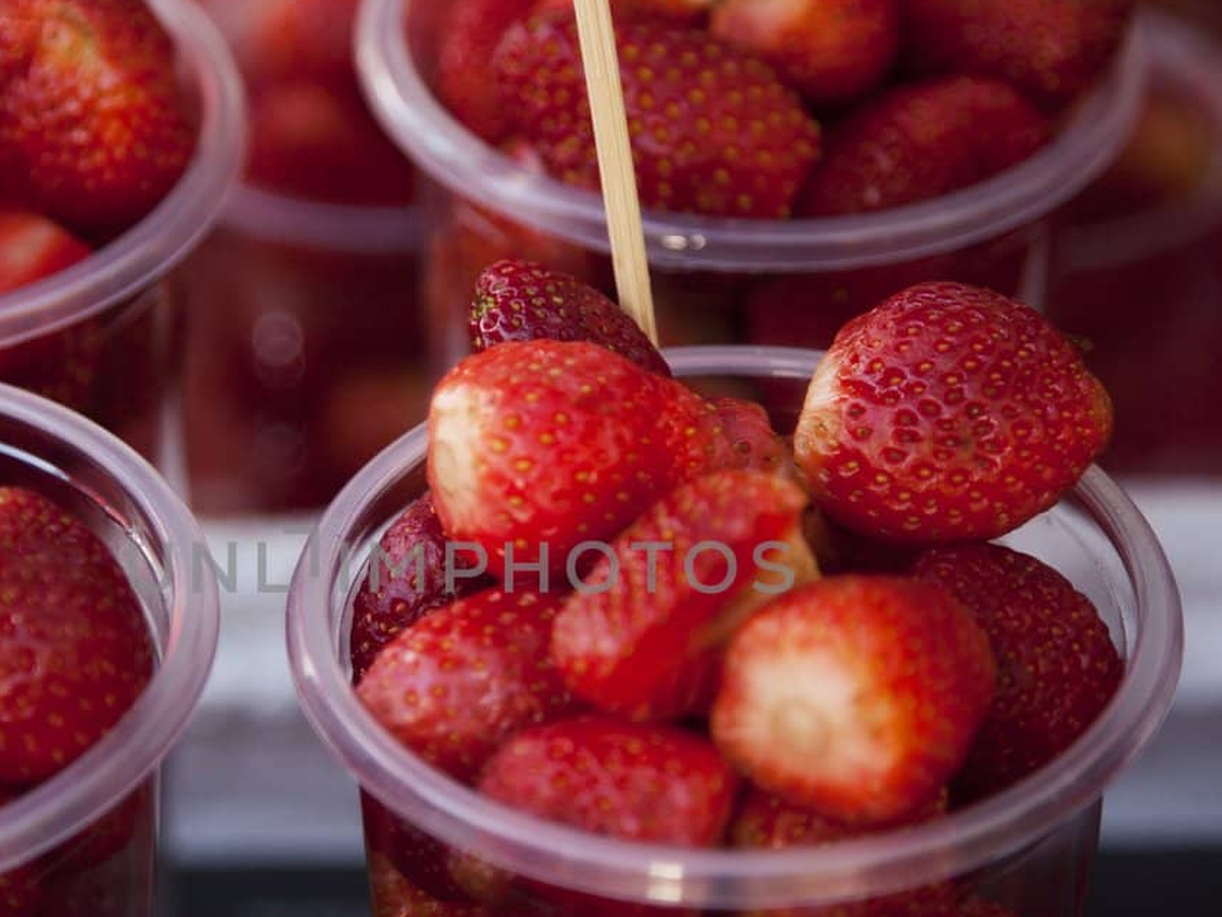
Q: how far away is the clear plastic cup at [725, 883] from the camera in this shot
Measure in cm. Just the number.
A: 39.4
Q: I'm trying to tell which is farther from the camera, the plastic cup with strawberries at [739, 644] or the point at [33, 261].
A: point at [33, 261]
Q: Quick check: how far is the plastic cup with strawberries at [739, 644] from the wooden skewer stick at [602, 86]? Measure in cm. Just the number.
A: 8.4
